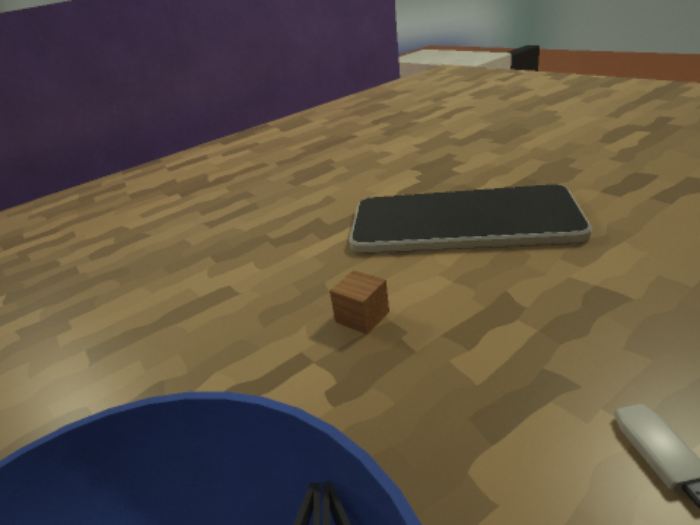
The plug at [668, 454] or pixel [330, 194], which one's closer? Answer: The plug at [668, 454].
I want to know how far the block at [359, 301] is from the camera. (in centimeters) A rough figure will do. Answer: 23 cm.
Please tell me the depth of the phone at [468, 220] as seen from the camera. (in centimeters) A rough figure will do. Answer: 31 cm.
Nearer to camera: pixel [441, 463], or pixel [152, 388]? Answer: Pixel [441, 463].
